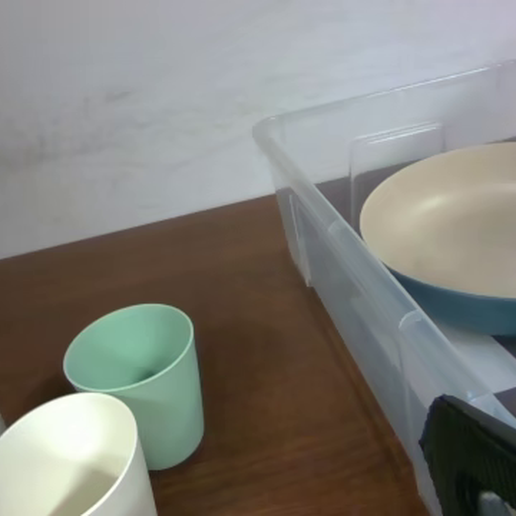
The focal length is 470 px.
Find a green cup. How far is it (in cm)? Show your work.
Pixel: (131, 353)
Endpoints: (100, 318), (203, 430)
Size in pixels = sqrt((203 - 100)^2 + (430 - 318)^2) = 152 px
Actual size ≈ 9.7 cm
Depth = focal length * actual size / size in pixels = 470 * 9.7 / 152 = 30.0 cm
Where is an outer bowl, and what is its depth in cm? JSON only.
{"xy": [513, 228], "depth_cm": 38.5}
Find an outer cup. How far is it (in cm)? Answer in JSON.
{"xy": [65, 467], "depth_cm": 25.5}
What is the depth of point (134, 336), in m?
0.314
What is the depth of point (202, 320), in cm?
42.2
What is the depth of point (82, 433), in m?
0.250
